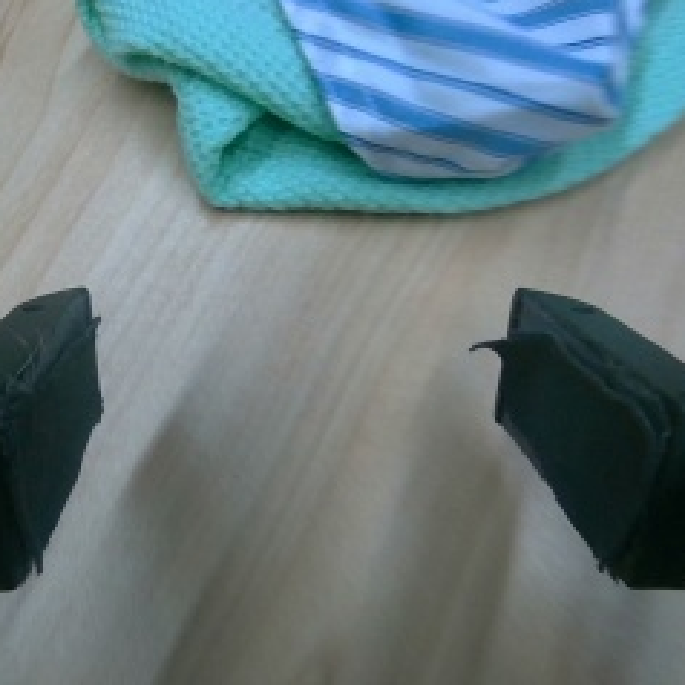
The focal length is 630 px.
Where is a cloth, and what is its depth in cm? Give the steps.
Location: (453, 93)
Edges: (320, 87), (625, 87)
Size in the image = 625 - 320 = 305 px
Physical size ≈ 5.7 cm
Distance = focal length * physical size / size in the image = 630 * 5.7 / 305 = 11.8 cm
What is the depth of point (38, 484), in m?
0.08
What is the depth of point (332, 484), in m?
0.11
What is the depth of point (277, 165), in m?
0.14
